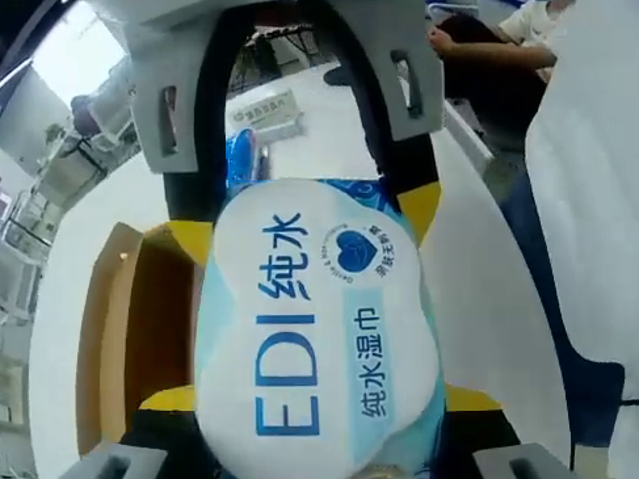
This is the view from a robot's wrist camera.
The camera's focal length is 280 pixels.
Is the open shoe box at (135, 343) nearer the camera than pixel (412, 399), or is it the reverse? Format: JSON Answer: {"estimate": "pixel (412, 399)"}
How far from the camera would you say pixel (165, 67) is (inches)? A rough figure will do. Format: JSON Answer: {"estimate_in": 3}
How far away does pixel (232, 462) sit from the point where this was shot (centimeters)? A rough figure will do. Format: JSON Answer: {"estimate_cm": 6}
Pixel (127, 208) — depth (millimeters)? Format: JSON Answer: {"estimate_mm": 512}
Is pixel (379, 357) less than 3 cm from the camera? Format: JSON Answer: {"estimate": false}
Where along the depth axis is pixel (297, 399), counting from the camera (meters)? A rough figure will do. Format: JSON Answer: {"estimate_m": 0.07}
